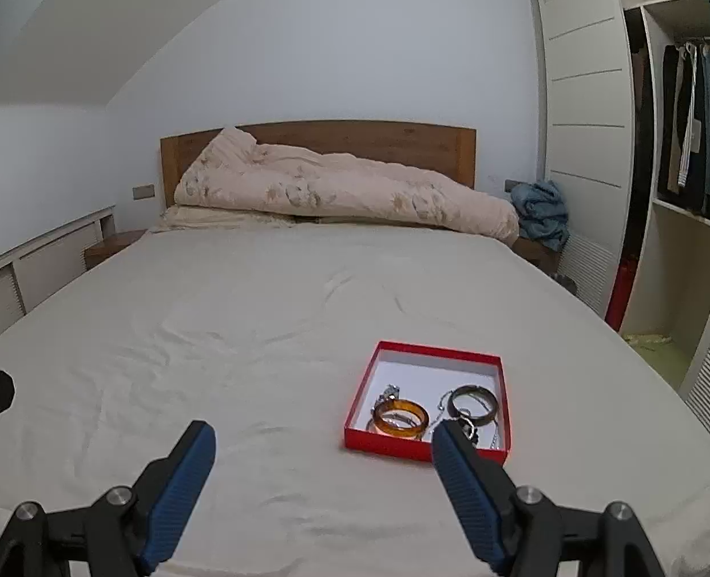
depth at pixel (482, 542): 0.065 m
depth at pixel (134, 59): 1.468 m
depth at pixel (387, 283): 0.914 m
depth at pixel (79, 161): 1.490 m
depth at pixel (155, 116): 1.711 m
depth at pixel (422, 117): 1.802 m
